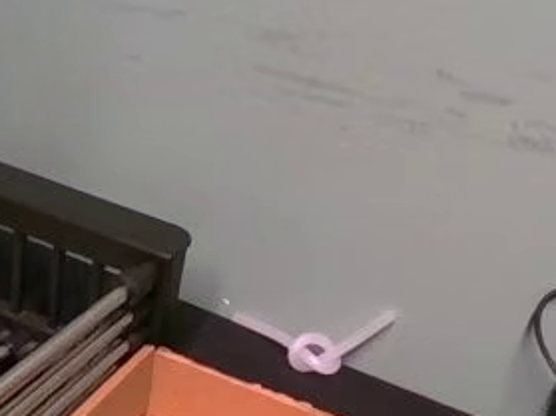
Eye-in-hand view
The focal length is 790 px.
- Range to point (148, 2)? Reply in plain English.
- Roughly 439 millimetres from the viewpoint.
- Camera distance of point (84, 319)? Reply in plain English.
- That's 325 millimetres.
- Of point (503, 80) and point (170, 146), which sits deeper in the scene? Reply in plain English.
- Point (170, 146) is further away.
